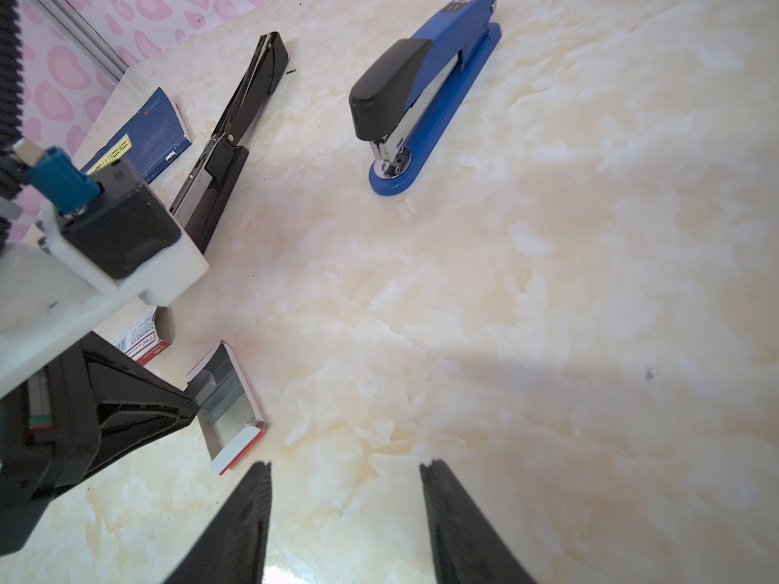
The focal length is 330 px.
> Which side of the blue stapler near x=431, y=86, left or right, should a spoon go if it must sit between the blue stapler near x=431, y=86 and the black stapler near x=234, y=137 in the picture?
left
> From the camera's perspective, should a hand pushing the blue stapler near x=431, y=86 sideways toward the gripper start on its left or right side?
right
